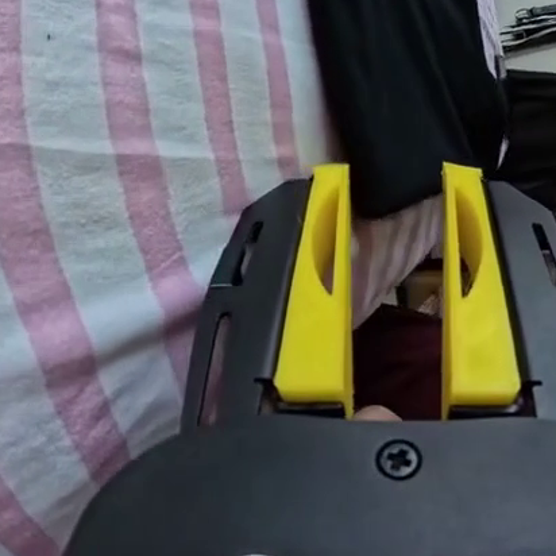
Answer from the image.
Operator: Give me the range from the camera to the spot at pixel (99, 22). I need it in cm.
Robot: Depth: 9.4cm.
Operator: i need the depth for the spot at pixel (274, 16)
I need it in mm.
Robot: Somewhere near 149mm.
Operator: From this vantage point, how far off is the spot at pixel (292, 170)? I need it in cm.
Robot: Roughly 16.3cm.
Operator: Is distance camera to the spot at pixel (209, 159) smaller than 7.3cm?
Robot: no
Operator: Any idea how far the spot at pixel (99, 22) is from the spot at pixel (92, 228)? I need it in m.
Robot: approx 0.061m
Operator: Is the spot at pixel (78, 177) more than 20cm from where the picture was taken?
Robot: no
